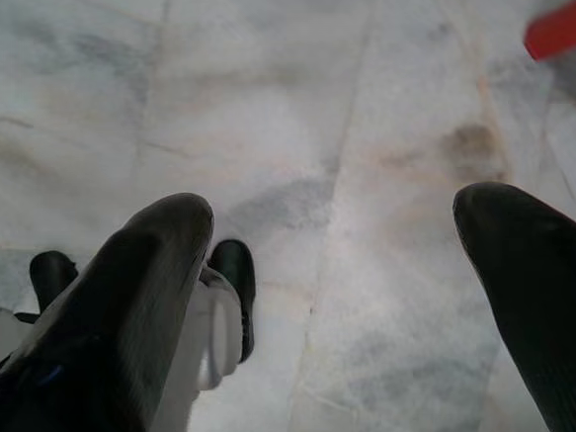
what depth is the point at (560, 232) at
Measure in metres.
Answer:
0.070 m
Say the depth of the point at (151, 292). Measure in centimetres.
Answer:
6.6 cm
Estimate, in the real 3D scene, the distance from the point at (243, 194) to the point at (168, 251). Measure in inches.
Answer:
22.9 in
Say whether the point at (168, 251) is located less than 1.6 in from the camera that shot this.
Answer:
nope
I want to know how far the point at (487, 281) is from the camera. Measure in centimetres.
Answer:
9.0 cm
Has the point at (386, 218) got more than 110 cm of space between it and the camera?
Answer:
nope
